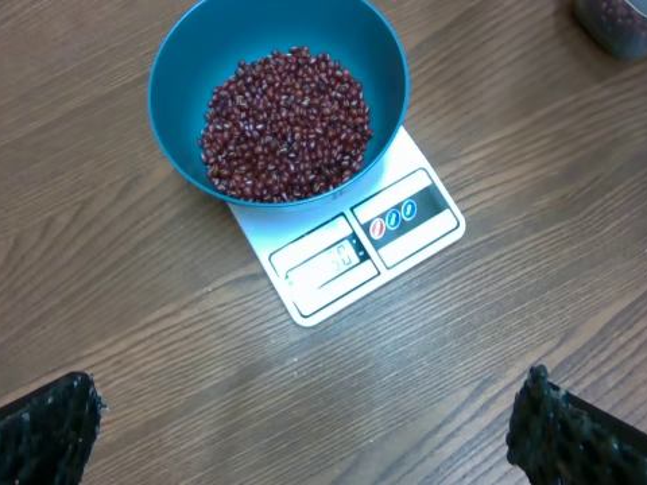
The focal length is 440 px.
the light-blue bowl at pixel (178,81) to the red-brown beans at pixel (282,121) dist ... 7.8 centimetres.
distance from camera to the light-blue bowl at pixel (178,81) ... 30.5 centimetres.
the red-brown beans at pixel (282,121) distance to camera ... 32.4 centimetres.
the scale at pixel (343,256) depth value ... 33.5 centimetres.
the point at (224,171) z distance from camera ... 31.9 centimetres.
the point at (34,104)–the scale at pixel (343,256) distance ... 32.5 centimetres.
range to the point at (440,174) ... 36.7 centimetres.
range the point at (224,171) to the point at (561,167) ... 27.3 centimetres.
